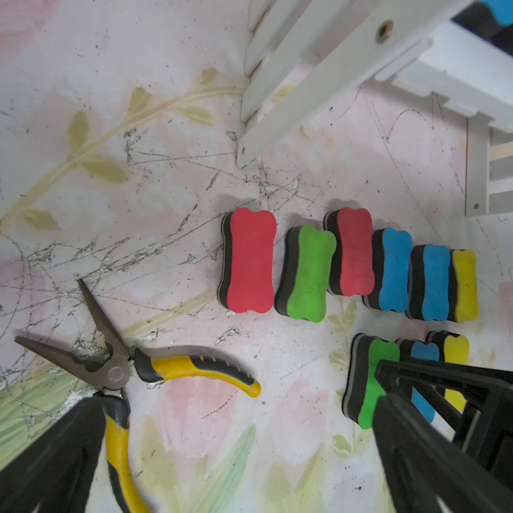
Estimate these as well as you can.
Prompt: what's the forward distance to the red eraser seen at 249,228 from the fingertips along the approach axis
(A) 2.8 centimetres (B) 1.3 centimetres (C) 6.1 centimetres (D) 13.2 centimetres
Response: D

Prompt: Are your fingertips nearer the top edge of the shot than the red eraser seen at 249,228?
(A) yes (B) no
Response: B

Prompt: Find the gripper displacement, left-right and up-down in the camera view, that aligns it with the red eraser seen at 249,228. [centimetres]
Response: 0.7 centimetres to the right, then 0.6 centimetres up

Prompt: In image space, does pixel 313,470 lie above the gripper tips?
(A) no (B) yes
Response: A

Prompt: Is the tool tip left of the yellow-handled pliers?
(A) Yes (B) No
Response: B

